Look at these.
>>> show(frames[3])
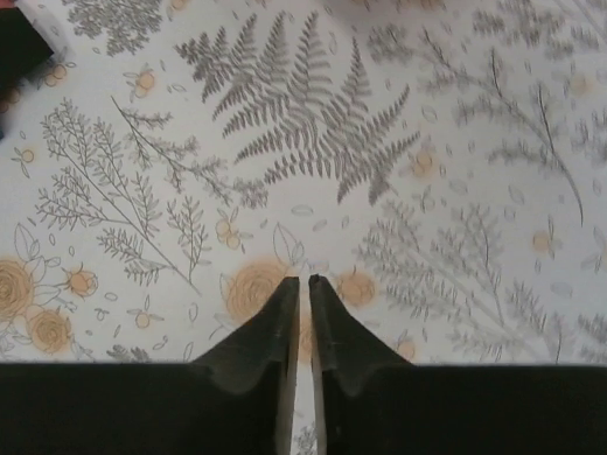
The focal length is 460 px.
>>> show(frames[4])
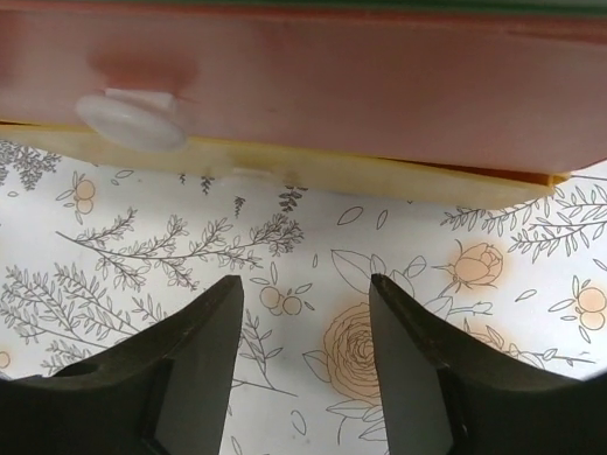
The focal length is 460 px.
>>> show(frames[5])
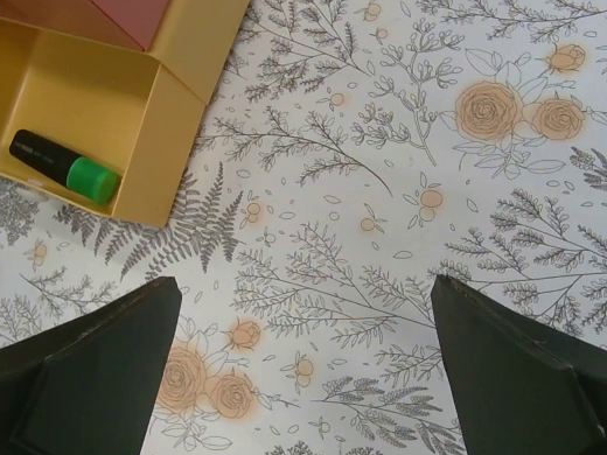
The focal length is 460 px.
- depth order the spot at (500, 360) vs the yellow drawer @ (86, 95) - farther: the yellow drawer @ (86, 95)
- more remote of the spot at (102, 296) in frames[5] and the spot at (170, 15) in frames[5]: the spot at (102, 296) in frames[5]
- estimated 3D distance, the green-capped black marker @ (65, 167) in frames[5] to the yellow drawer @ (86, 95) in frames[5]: 6.9 cm
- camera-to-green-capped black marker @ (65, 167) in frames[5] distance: 33.9 cm
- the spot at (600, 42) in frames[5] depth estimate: 27.3 cm
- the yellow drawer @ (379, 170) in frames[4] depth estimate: 13.5 cm
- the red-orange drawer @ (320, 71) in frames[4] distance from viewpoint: 7.5 cm
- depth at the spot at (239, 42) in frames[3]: 28.0 cm
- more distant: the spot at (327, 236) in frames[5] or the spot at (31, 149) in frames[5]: the spot at (31, 149) in frames[5]
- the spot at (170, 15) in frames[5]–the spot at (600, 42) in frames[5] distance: 25.9 cm
